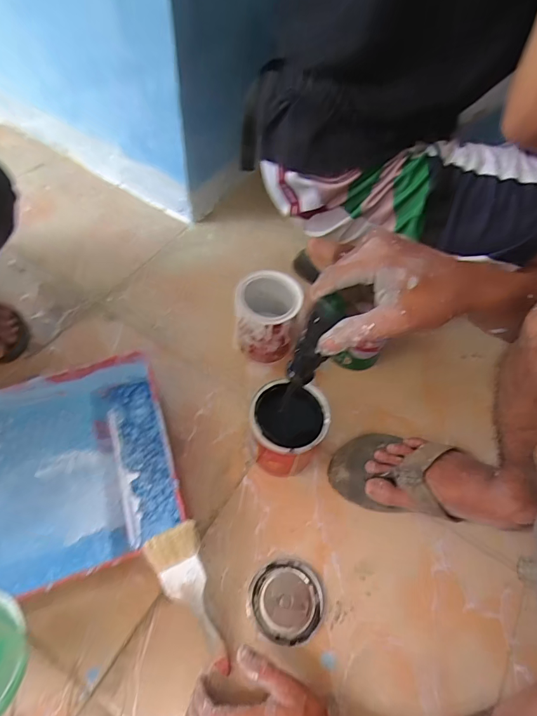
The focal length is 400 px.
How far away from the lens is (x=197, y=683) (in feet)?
1.467

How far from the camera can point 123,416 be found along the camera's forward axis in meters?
0.616

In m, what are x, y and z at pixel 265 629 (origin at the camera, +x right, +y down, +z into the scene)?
(-0.004, 0.334, 0.491)

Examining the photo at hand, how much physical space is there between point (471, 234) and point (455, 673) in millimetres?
530

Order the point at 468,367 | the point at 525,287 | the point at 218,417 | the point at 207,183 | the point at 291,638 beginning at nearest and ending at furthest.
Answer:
the point at 525,287, the point at 291,638, the point at 218,417, the point at 468,367, the point at 207,183

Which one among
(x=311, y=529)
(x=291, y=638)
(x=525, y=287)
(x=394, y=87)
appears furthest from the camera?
(x=311, y=529)

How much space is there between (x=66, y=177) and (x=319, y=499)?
33.32 inches

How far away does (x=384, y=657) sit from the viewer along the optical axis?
484 millimetres

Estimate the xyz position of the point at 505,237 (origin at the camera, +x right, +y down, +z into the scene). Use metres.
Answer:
(0.289, -0.147, 0.487)

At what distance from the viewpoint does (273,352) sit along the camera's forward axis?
676 millimetres

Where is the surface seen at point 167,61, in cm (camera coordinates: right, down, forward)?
(-17.0, -49.9, 67.1)

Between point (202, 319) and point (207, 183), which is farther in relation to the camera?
point (207, 183)

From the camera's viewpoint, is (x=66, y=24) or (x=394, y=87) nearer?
(x=394, y=87)

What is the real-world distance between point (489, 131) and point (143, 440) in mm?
792

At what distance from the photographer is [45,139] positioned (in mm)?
991

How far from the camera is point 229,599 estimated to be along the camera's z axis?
0.505 meters

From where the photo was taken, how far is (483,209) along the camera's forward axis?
1.588ft

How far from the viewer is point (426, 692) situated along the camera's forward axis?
1.523 ft

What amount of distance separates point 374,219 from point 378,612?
521 millimetres

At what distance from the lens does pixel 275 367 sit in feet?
2.205

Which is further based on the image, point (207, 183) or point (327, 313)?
point (207, 183)

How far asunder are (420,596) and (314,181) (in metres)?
0.570

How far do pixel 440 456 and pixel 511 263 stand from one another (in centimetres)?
27.6
